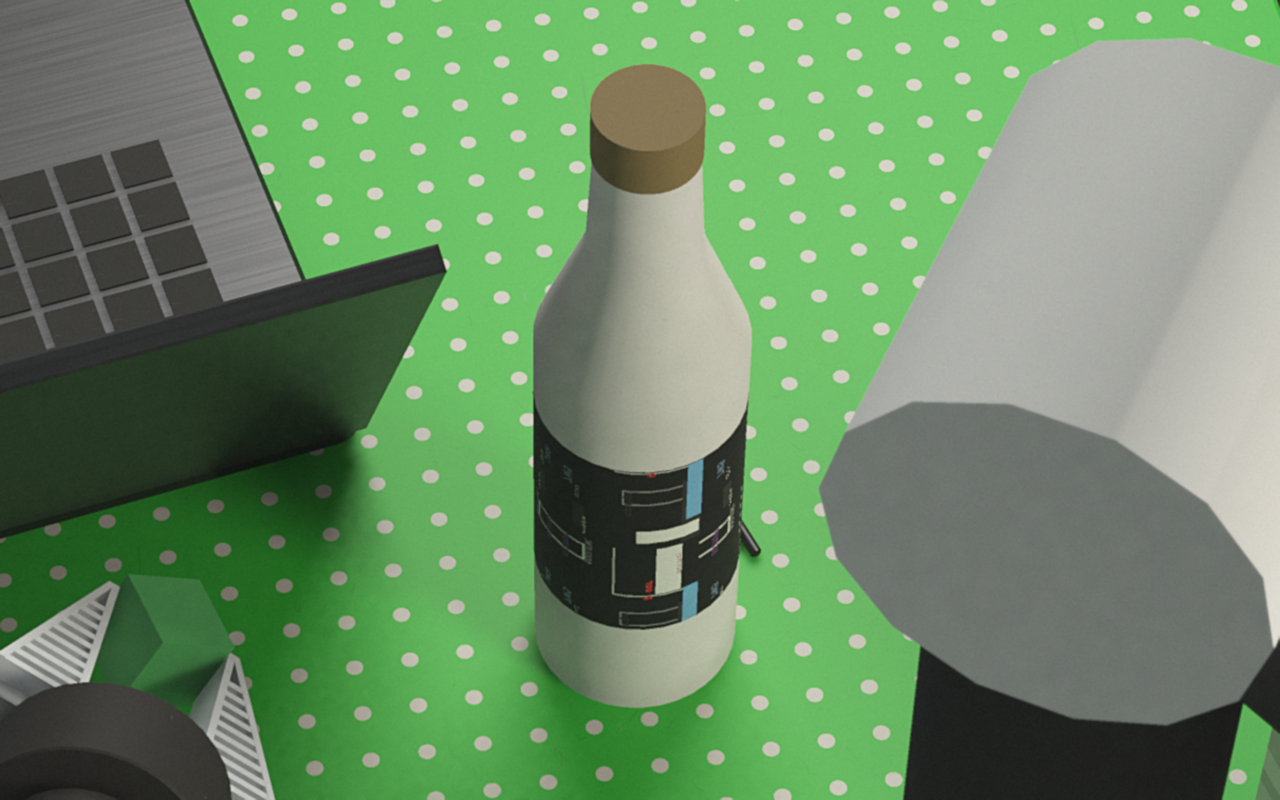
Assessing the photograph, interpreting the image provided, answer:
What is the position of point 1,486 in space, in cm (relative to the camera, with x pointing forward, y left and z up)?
(124.0, 18.2, -2.5)

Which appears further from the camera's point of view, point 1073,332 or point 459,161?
point 459,161

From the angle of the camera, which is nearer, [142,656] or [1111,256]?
[1111,256]

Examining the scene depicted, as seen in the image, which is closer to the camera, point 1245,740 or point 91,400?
point 91,400

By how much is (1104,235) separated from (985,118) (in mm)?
827

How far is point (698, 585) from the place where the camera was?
4.072 feet

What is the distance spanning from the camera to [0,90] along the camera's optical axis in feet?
4.626

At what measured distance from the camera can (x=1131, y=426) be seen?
1.912ft

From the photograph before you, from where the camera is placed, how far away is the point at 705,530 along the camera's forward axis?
122.2 centimetres

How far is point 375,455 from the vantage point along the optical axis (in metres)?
1.336

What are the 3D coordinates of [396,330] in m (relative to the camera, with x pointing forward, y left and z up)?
(1.201, 0.067, 0.019)

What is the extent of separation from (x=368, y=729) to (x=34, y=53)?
0.923 ft

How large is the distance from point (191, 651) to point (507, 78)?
0.324 metres

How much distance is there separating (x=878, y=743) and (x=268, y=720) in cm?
17.9

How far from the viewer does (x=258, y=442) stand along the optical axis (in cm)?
130.0

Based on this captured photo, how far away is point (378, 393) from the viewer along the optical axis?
128.4 centimetres

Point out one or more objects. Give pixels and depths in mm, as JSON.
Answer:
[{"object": "bottle", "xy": [640, 414], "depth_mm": 1171}]

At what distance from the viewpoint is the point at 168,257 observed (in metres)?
1.367
